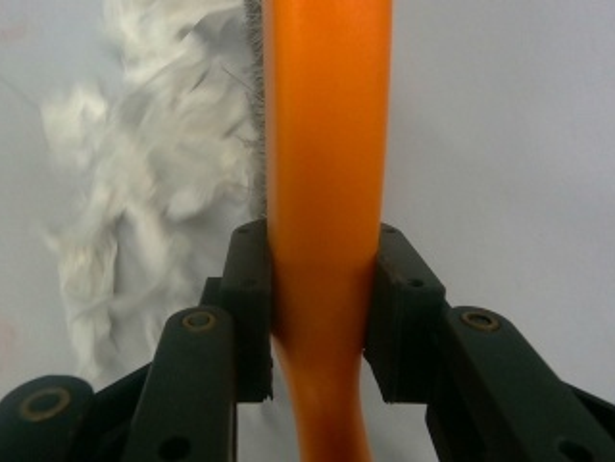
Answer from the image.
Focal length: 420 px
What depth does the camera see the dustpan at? I don't see the dustpan anywhere in the frame.
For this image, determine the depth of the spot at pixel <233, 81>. The depth is 16.3 centimeters.
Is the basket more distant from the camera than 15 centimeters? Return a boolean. I can't spot any basket.
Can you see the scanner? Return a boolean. False
